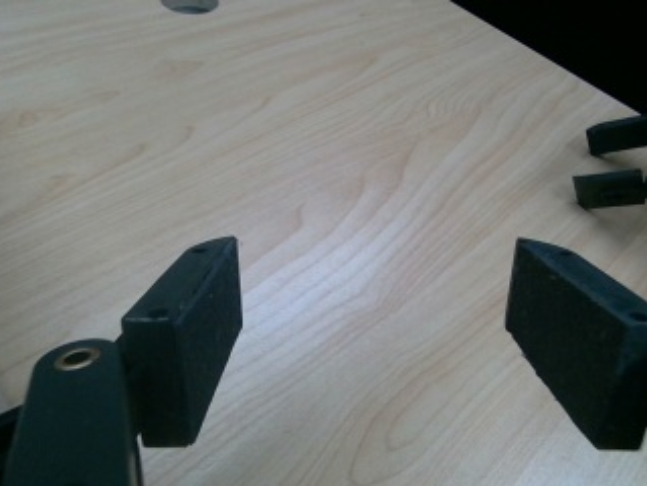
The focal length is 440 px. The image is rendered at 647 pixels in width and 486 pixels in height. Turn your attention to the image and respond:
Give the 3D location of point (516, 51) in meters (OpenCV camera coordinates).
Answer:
(0.190, -0.188, 0.426)

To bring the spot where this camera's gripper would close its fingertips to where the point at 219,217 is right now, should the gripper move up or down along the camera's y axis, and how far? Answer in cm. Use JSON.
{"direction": "up", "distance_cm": 2.2}

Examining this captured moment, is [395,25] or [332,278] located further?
[395,25]

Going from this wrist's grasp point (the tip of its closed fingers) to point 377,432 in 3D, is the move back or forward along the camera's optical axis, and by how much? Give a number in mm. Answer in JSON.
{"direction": "forward", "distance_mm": 79}

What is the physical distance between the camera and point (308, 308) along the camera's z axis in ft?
0.732

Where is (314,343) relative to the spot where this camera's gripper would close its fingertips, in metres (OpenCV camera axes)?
(-0.017, 0.041, 0.100)

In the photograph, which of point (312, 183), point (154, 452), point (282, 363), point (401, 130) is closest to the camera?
point (154, 452)

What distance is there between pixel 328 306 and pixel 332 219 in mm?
58

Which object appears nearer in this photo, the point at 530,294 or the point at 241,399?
the point at 530,294

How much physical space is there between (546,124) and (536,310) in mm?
322

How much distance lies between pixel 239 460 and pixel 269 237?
0.114 metres

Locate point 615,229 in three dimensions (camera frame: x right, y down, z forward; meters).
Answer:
(0.199, -0.009, 0.292)

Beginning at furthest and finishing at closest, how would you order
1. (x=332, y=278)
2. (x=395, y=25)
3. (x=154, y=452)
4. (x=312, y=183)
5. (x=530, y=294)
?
1. (x=395, y=25)
2. (x=312, y=183)
3. (x=332, y=278)
4. (x=154, y=452)
5. (x=530, y=294)

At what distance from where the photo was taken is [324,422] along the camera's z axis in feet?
0.628

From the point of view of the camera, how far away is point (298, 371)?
8.00 inches

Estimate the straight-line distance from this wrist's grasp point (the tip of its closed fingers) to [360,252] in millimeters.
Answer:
136

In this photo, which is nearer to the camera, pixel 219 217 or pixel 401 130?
pixel 219 217

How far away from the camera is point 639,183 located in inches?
10.45

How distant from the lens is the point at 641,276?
10.64 inches

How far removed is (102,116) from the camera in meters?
0.287

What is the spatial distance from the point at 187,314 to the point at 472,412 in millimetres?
175

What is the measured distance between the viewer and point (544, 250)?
0.297 feet

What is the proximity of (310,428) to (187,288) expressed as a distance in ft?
0.441

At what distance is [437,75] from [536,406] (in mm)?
278

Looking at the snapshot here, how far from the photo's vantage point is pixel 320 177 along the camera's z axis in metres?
0.280

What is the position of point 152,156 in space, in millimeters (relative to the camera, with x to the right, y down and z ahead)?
(-105, -53, 271)

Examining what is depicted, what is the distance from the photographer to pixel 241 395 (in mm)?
193
